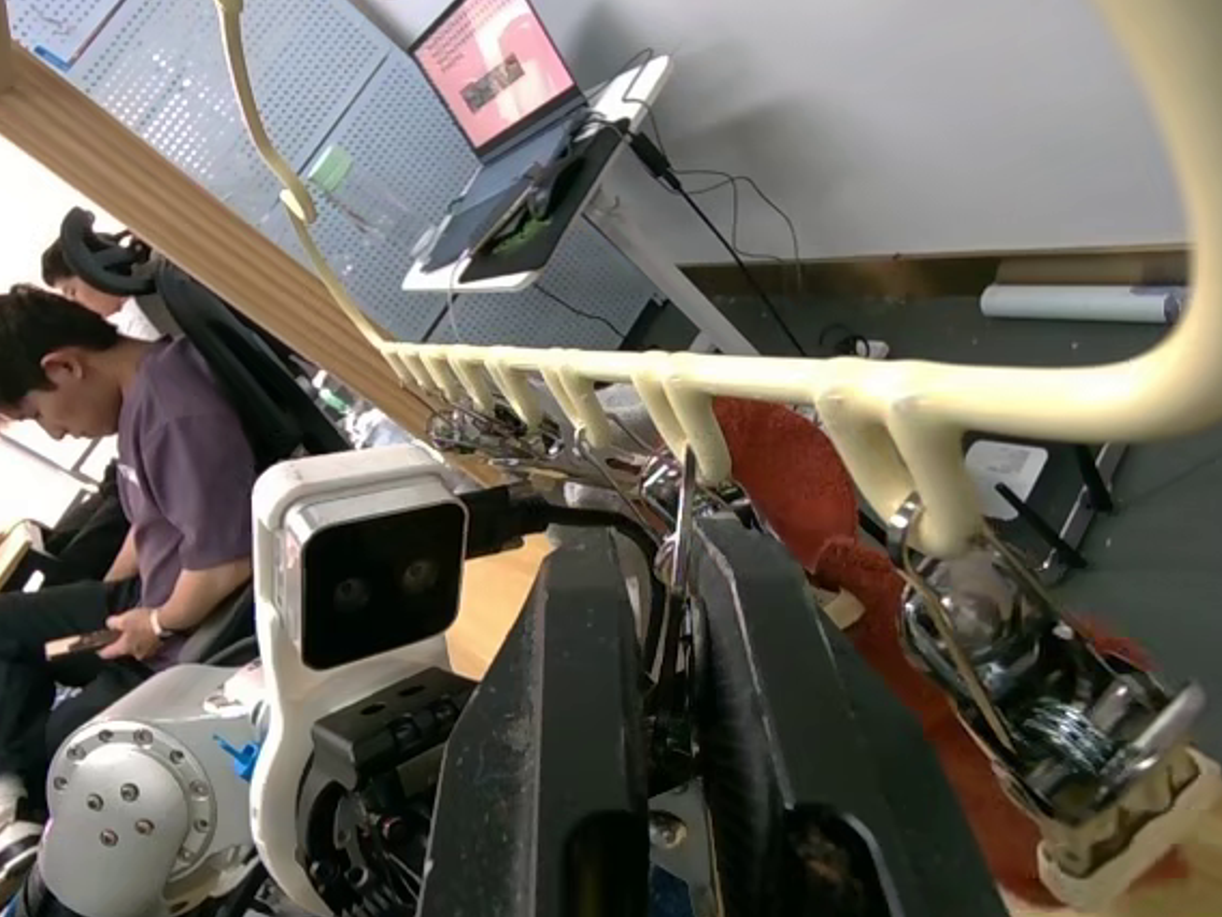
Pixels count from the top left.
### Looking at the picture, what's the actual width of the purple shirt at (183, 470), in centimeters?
20 cm wide.

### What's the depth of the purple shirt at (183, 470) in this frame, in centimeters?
It's 114 cm away.

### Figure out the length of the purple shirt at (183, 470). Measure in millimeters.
It comes to about 321 mm.

